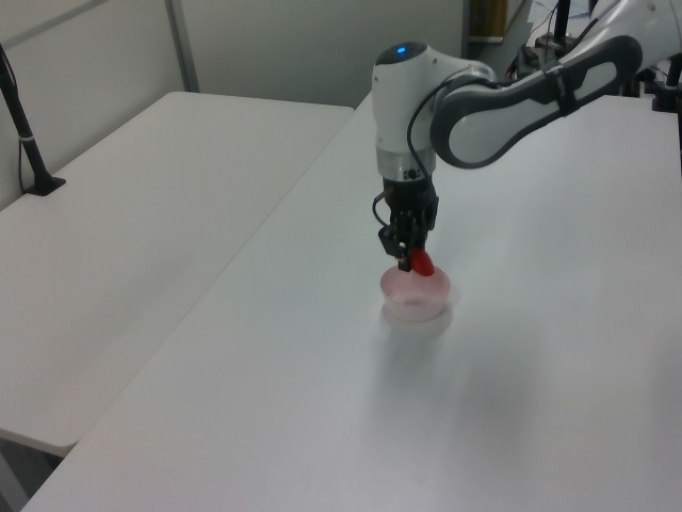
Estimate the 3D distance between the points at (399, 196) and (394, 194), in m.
0.007
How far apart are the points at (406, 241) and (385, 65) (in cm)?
28.2
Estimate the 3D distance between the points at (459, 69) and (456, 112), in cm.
10.1
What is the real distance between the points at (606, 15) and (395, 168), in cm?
32.1
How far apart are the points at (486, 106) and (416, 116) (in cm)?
11.9
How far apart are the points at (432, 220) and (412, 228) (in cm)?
6.6
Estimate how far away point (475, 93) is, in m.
0.788
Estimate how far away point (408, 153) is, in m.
0.895
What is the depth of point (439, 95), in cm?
84.3
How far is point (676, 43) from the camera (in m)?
0.768
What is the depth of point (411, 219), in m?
0.987
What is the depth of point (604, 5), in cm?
77.7
